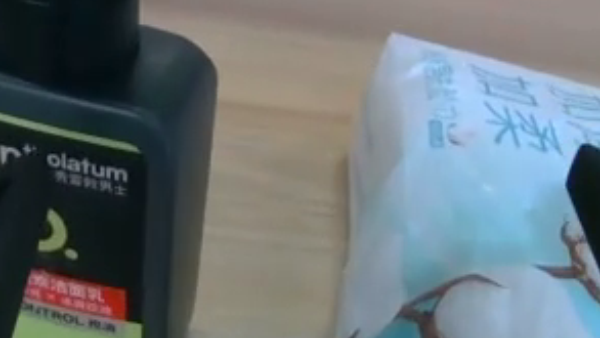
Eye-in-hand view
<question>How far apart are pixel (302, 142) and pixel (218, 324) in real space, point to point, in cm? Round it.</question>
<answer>11 centimeters</answer>
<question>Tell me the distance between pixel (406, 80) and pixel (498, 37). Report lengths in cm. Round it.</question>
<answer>20 centimeters</answer>
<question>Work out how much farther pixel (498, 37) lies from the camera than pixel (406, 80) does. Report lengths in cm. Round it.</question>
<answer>17 centimeters</answer>
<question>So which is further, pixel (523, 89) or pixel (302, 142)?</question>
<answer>pixel (302, 142)</answer>
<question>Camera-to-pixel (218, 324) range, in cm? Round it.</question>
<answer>22 centimeters</answer>
